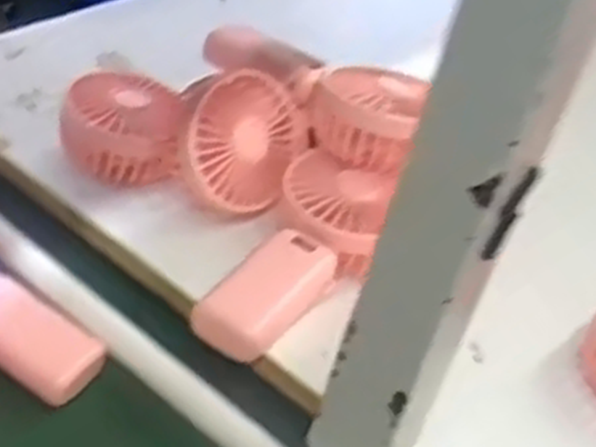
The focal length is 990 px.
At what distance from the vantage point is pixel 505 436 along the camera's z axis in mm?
554

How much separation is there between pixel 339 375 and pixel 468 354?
0.483 ft

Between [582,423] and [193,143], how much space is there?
265 mm

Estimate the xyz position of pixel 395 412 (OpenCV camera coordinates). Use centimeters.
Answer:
(4.1, 8.4, 45.5)

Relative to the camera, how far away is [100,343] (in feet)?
1.790

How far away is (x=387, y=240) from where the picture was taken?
0.418m

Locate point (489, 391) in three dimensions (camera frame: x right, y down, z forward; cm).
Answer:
(10.2, 9.2, 57.6)

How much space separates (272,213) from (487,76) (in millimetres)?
294

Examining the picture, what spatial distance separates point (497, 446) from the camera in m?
0.547

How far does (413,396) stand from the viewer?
0.447 metres

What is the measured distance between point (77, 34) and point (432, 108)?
0.474 m

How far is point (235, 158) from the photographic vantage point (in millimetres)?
616

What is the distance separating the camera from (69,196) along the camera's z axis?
2.046ft

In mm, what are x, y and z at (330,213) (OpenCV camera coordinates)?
(17, -6, 603)

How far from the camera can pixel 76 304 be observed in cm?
55.9

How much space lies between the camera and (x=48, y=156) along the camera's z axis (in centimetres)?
64.7

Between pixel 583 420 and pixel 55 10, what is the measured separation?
559mm
